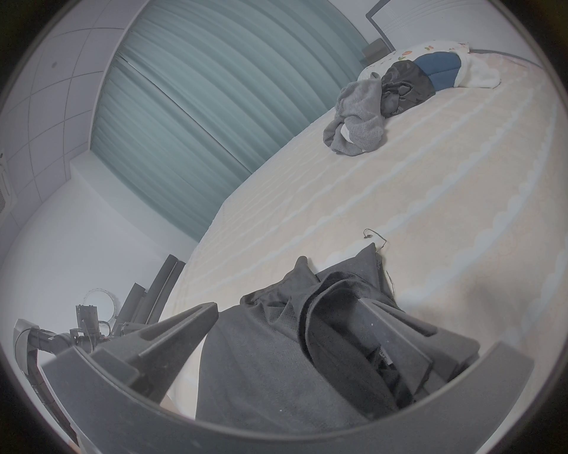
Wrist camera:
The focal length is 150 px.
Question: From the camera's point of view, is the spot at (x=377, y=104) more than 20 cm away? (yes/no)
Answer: yes

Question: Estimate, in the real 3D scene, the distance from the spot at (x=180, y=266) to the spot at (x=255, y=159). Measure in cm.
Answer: around 190.1 cm

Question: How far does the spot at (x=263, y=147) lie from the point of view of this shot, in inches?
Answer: around 55.7 in

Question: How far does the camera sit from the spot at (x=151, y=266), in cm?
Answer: around 187.9 cm

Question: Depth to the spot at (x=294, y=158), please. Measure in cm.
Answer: around 61.1 cm

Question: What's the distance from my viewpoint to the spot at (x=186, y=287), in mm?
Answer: around 574 mm

